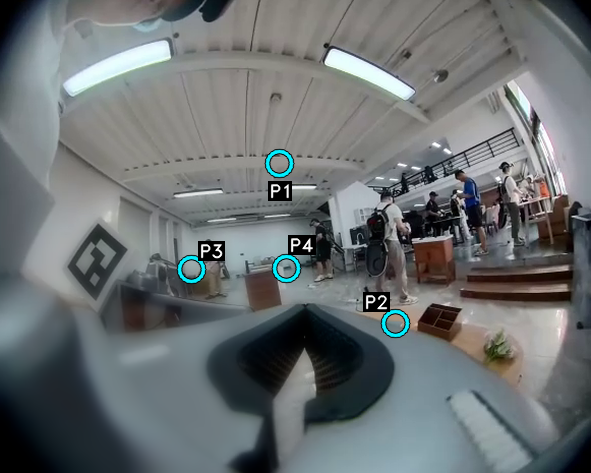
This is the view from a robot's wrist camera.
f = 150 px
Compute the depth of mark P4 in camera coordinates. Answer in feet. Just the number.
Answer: 17.2
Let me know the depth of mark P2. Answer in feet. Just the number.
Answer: 2.5
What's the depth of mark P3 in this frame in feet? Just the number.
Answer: 15.4
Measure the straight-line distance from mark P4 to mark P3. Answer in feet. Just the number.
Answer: 10.8
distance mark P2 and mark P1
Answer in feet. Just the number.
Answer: 9.7
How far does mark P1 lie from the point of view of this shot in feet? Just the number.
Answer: 9.1
